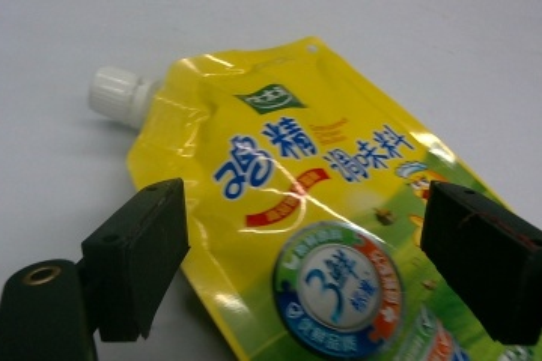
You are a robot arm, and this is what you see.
For a two-finger grasp, how wide is the white ribbed cap? 2.2 cm
How far is the yellow pouch from me, looking through this camera? 13.0 cm
